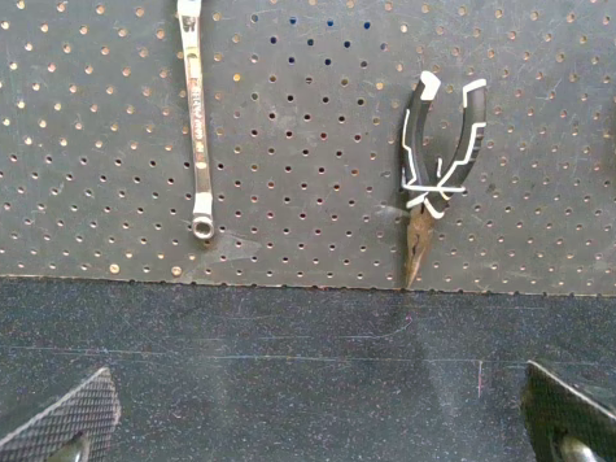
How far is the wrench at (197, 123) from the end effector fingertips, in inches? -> The wrench at (197, 123) is 9.7 inches away.
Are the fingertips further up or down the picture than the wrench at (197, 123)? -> The fingertips are further down in the picture.
